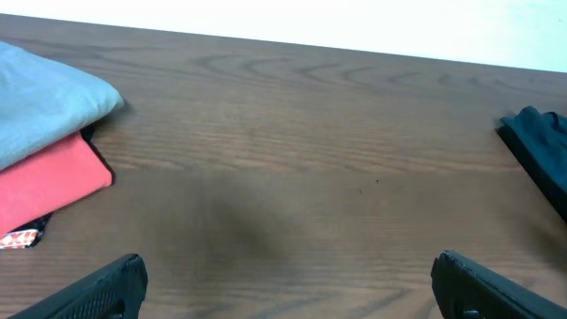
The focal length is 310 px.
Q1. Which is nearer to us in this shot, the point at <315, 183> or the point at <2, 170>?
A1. The point at <2, 170>

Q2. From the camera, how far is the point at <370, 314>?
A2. Around 34.9 cm

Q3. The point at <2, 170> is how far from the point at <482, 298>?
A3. Around 43.1 cm

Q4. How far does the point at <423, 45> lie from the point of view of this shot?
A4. Around 70.9 cm

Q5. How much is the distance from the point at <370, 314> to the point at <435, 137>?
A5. Around 35.6 cm

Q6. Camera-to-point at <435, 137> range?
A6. Around 56.0 cm

